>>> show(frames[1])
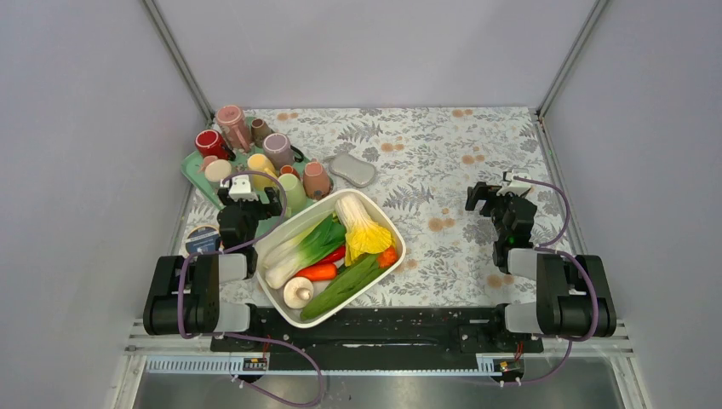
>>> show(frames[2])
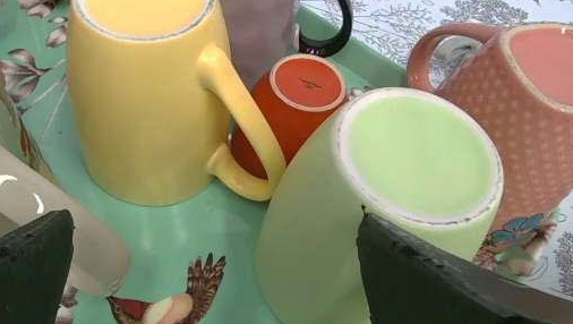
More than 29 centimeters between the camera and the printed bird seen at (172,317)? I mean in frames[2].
No.
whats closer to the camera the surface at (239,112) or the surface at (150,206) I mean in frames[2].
surface at (239,112)
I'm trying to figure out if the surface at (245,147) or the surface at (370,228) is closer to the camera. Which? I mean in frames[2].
surface at (370,228)
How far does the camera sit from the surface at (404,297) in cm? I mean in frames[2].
11.6
